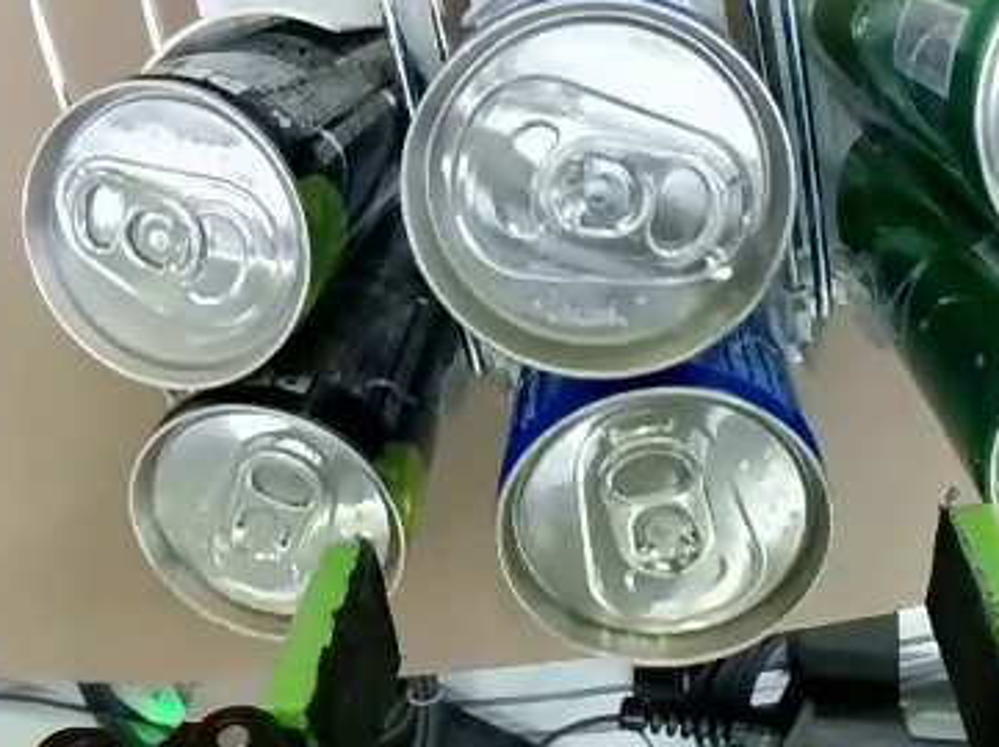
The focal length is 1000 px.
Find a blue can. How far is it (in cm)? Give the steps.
Location: (593, 183)
Edge pixels: (405, 156), (794, 211)
Apparent size = √((794 - 405)² + (211 - 156)²) = 393 px
Actual size ≈ 5.1 cm
Distance from the camera = focal length · actual size / apparent size = 1000 · 5.1 / 393 = 13.0 cm
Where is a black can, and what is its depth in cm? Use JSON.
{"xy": [172, 225], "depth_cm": 14.9}
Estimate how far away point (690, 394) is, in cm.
13.8
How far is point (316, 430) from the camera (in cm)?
16.2
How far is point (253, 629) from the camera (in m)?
0.176
